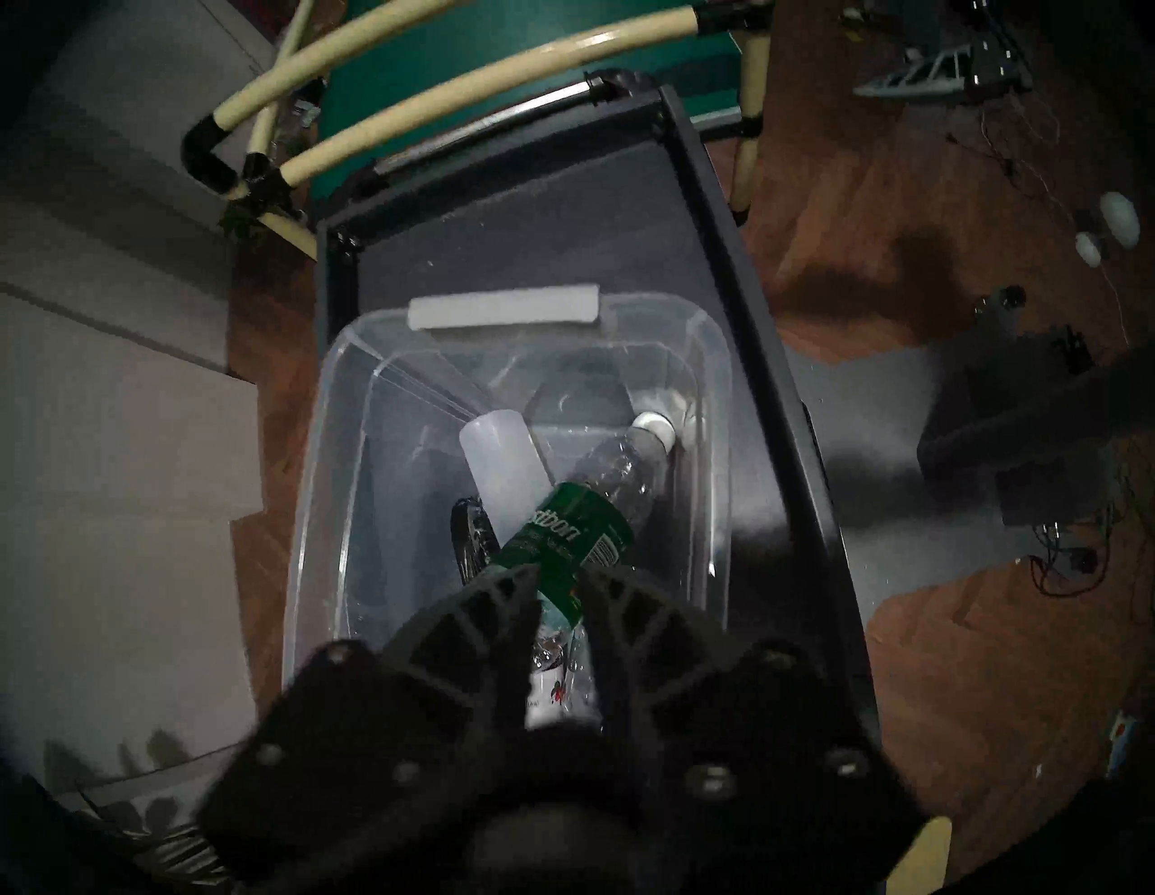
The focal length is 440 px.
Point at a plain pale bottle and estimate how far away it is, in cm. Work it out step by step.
Position in the image: (502, 465)
Opposite edges: (476, 487), (541, 459)
Size in the image = √((541 − 476)² + (487 − 459)²) = 71 px
Real size ≈ 5.3 cm
Depth = focal length × real size ÷ size in the image = 440 × 5.3 ÷ 71 = 32.8 cm
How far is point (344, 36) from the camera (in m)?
0.29
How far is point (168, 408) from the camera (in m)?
1.30
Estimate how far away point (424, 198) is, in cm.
39.7
